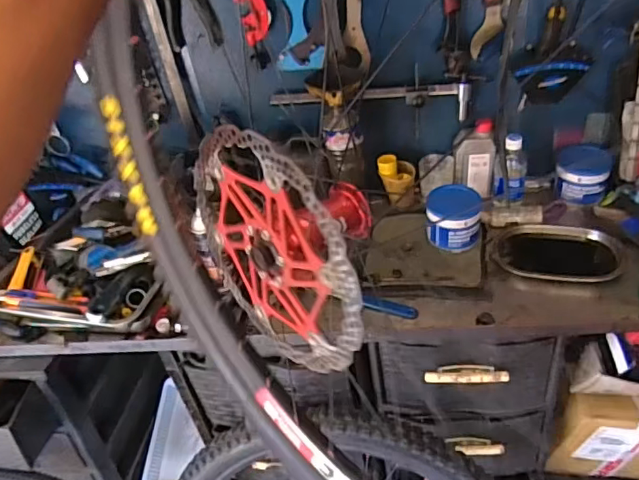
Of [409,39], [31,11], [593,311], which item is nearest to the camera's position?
[31,11]

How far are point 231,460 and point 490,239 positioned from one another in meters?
0.635

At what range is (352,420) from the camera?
3.000 feet

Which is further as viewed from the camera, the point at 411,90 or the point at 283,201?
the point at 411,90

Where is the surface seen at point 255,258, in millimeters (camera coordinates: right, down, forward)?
(-50, 14, 413)

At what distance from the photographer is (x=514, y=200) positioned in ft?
3.440

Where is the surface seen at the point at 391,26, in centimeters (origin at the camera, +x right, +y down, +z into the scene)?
(13.3, -39.3, 94.9)

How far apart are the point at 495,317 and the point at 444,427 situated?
0.269 meters

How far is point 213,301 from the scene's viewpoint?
2.200 feet

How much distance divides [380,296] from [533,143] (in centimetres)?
49.4

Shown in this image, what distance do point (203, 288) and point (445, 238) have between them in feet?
1.628

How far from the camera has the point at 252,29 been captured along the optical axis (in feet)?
3.158

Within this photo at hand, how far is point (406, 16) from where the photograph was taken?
3.067 ft

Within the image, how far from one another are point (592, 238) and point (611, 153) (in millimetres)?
198

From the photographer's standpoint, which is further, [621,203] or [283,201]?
[621,203]

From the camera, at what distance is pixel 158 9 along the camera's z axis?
968 mm

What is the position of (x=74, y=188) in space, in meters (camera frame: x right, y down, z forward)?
(-0.565, -0.119, 1.236)

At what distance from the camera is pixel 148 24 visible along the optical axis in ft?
3.242

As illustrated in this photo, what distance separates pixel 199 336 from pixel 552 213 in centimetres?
75.1

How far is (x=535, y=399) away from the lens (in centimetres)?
96.8

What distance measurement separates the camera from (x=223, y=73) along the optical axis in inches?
41.26

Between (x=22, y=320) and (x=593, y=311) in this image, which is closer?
(x=593, y=311)

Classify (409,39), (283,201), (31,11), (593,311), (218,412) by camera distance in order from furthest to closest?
(218,412) → (409,39) → (593,311) → (283,201) → (31,11)
